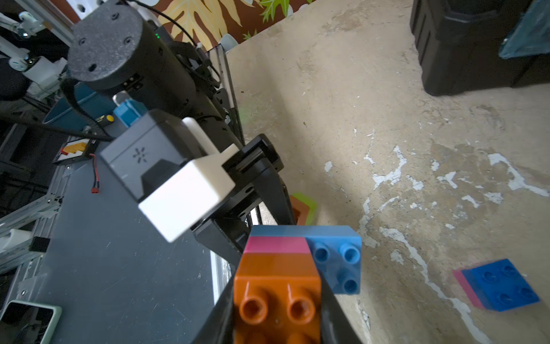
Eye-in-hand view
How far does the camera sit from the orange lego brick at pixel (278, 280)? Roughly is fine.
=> Maybe 0.07 m.
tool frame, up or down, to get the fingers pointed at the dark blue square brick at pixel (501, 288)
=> It's down.
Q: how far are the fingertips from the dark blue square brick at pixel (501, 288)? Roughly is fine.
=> I'd put it at 0.21 m.
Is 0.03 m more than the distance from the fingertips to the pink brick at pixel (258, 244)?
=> Yes
